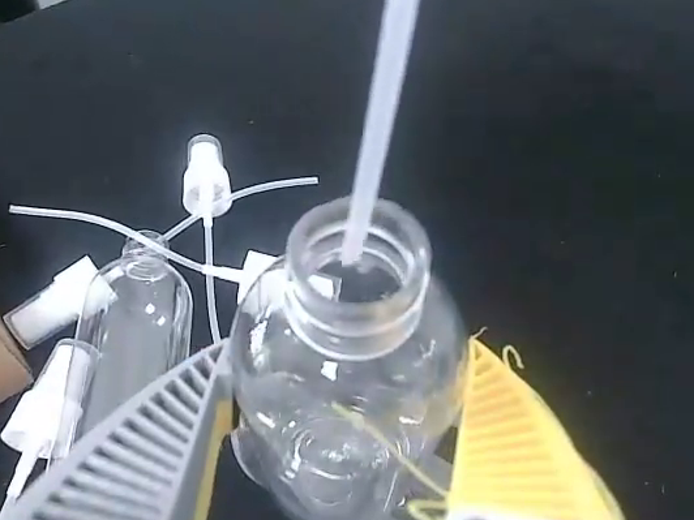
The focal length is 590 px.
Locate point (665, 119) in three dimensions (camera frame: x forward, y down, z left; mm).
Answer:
(338, -77, -174)

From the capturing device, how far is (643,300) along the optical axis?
10.44 inches

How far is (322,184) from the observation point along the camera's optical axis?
32.0 cm

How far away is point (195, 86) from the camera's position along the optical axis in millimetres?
376

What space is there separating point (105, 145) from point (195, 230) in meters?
0.092

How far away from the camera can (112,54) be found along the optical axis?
40.0cm

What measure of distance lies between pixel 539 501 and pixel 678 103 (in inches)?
12.92

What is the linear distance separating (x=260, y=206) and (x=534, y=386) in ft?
0.517

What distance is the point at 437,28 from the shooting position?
1.340 ft

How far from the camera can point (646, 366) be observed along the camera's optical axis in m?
0.246

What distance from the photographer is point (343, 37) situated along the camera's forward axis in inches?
15.99

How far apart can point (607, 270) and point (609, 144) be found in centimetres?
8.8

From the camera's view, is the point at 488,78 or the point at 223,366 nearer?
the point at 223,366

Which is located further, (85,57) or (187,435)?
(85,57)

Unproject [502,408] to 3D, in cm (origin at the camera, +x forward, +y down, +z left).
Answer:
(10.6, 2.6, -2.7)

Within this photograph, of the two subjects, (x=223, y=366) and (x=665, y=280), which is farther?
(x=665, y=280)

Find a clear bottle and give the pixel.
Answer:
(341, 340)

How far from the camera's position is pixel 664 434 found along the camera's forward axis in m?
0.229
